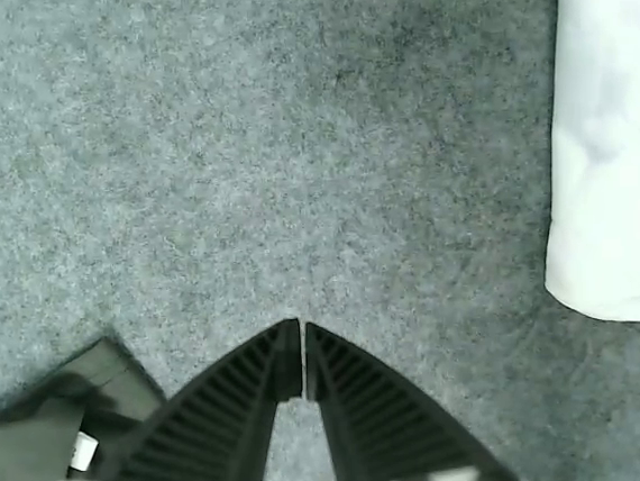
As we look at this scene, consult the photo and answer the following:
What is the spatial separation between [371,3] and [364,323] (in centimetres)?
13.6

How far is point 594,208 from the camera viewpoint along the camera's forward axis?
215mm

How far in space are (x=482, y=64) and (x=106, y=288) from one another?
0.637 feet

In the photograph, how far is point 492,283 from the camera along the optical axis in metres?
0.225

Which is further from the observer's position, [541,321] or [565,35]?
[541,321]

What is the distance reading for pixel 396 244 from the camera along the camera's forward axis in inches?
8.85

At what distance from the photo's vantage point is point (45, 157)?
0.231 m

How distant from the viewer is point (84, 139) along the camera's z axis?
227 millimetres

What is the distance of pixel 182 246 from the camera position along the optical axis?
0.233 metres

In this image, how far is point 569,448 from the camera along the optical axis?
0.777 ft

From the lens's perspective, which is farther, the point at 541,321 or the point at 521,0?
the point at 541,321

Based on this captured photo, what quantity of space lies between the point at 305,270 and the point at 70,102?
0.126m

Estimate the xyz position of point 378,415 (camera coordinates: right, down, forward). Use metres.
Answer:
(0.011, 0.033, 0.095)

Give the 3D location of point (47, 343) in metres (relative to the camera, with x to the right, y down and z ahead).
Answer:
(-0.131, 0.049, 0.247)

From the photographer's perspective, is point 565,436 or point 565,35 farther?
point 565,436

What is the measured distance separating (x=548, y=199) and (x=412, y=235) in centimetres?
5.9

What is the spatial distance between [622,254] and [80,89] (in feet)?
0.805

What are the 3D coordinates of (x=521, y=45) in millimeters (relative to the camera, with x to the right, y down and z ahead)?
(82, -79, 206)

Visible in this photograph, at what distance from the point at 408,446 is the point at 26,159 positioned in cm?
21.9

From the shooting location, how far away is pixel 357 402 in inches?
3.90

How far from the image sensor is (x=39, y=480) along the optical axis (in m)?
0.219
